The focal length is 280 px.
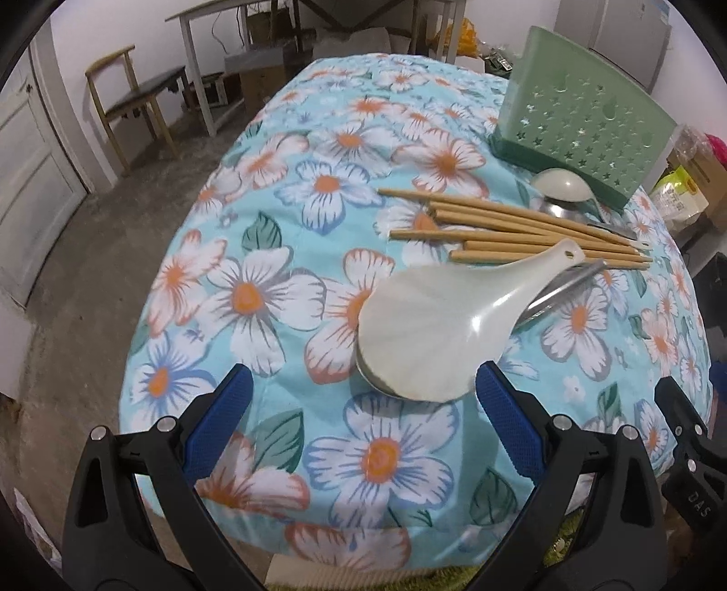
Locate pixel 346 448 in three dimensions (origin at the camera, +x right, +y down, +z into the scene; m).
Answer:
(-0.008, 0.068, 0.105)

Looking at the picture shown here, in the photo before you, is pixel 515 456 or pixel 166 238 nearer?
pixel 515 456

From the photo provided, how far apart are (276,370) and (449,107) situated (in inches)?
11.88

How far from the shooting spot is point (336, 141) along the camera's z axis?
187mm

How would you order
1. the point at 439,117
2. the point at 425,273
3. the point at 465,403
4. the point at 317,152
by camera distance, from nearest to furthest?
the point at 465,403 → the point at 425,273 → the point at 317,152 → the point at 439,117

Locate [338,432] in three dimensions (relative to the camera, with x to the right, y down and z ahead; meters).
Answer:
(-0.011, 0.061, 0.109)

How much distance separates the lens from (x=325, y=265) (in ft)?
0.472

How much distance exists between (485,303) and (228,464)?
14.4 centimetres

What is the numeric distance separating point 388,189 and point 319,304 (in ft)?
0.288

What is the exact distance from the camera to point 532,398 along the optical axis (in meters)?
0.076

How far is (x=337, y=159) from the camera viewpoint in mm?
187

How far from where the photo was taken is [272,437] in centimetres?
10.4

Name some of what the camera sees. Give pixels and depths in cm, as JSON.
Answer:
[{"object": "white rice paddle", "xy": [449, 313], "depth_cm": 13.1}]

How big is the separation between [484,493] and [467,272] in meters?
0.112

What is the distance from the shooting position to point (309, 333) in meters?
0.128

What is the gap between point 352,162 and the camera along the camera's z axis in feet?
0.618

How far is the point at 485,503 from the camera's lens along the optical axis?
8.9 cm

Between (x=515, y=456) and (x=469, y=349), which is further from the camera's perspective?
(x=469, y=349)
